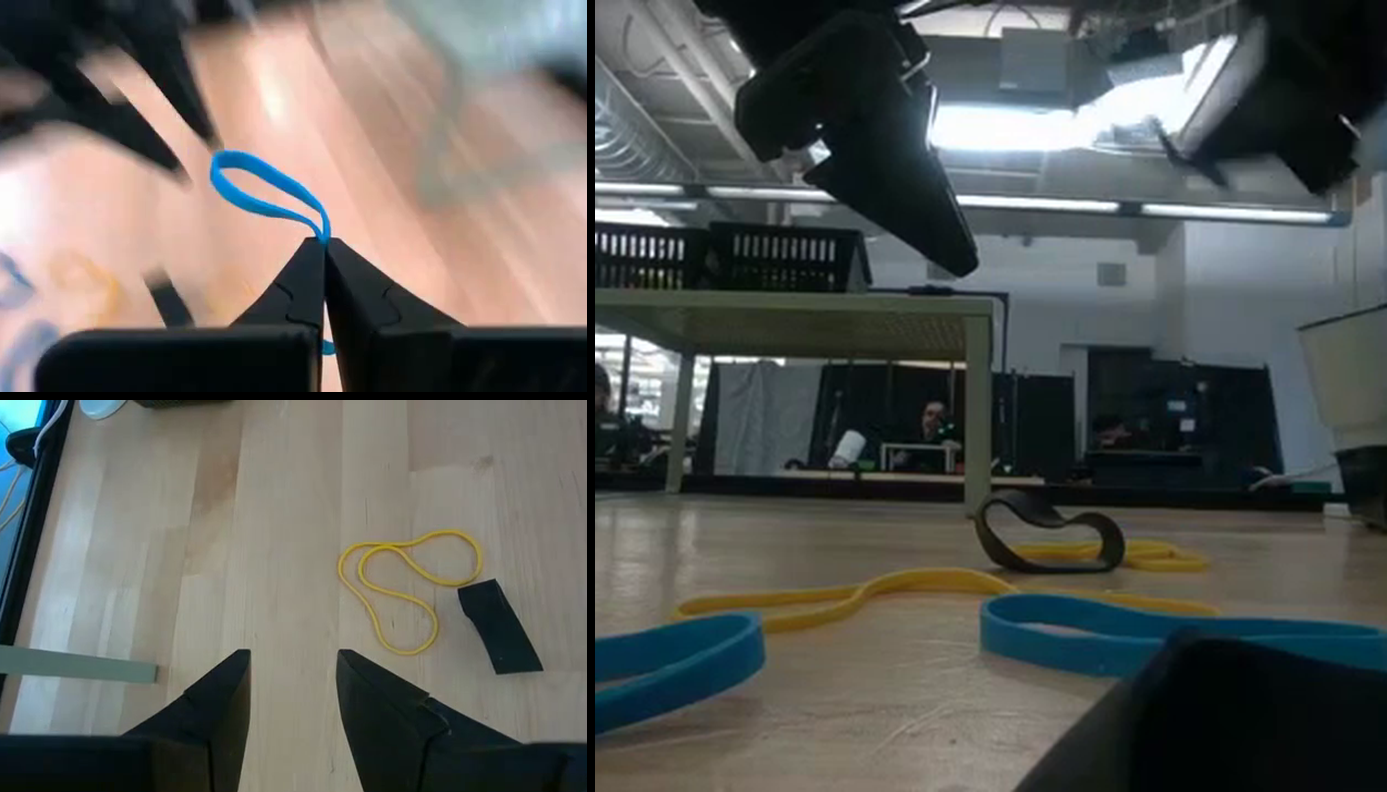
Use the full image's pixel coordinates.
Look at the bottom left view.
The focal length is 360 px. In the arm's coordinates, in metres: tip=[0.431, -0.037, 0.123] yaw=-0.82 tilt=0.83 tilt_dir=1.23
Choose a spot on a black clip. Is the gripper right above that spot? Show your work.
Black clip: pixel (499, 626)
Where the gripper would land: (374, 702)
Error right in the image ≈ 0.070 m
Error up in the image ≈ 0.031 m
Image right, in the arm's axes = (cos(yaw), sin(yaw)) = (cos(-0.82), sin(-0.82)) = (0.682, -0.731)
Image up, in the arm's axes = (-sin(yaw), cos(yaw)) = (0.731, 0.682)
Move = error right × image right + error up × image up = 0.070 × (0.682, -0.731) + 0.031 × (0.731, 0.682) = (0.070, -0.030) m
Target = tip + move = (0.431, -0.037) + (0.070, -0.030) = (0.501, -0.067) m
Length of the move = √(0.070² + (-0.030)²) = 0.076 m
Lined up (within 0.02 m)? 0.076 ≥ 0.02, so no
